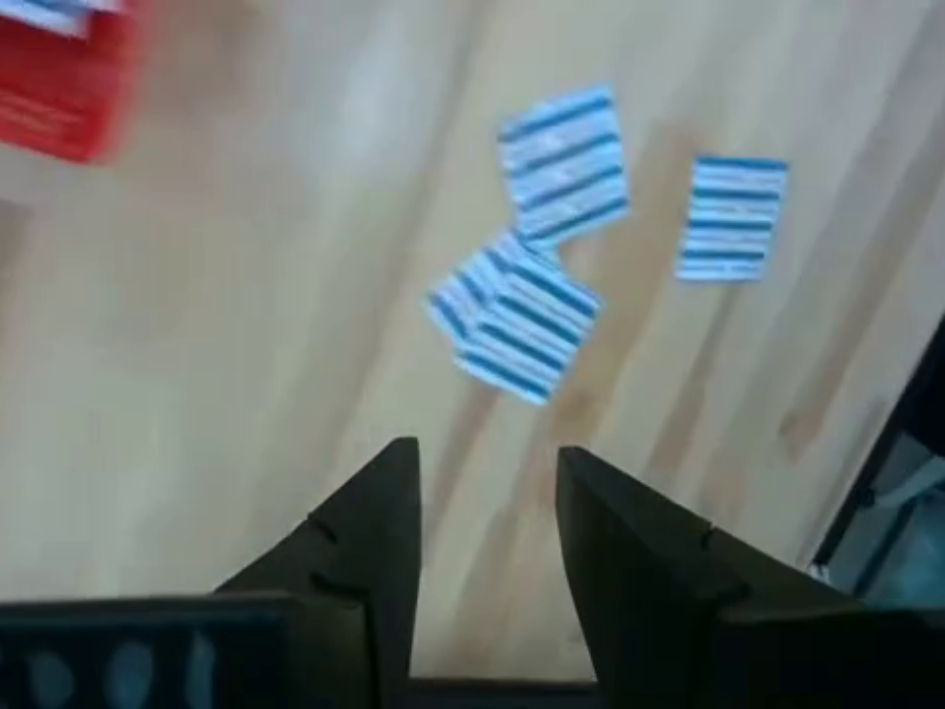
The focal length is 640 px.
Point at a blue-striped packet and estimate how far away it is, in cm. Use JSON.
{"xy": [518, 353], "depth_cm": 32.1}
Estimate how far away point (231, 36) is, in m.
0.236
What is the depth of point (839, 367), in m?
0.402
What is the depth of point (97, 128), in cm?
19.8
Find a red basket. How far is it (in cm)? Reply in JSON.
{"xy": [28, 85], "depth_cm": 21.0}
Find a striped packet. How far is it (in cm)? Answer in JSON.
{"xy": [737, 184], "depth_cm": 33.3}
